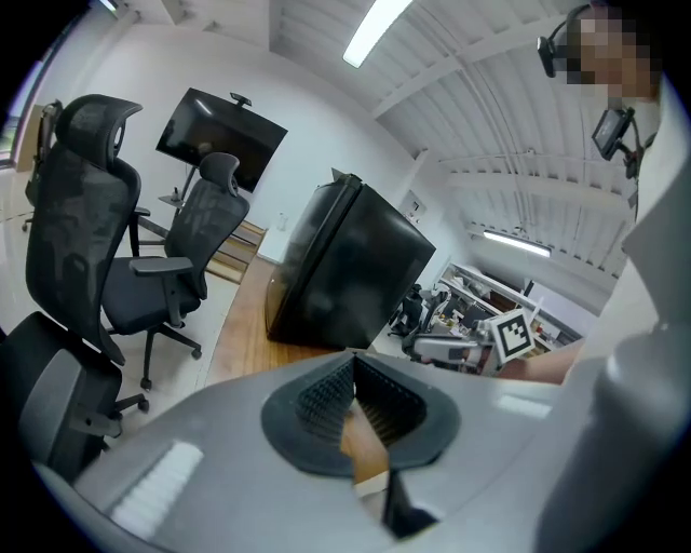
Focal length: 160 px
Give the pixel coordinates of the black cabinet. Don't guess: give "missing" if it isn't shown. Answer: <346, 269>
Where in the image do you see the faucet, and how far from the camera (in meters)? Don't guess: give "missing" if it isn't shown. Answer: missing
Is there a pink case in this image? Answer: no
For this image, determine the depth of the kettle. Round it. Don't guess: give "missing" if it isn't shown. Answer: missing
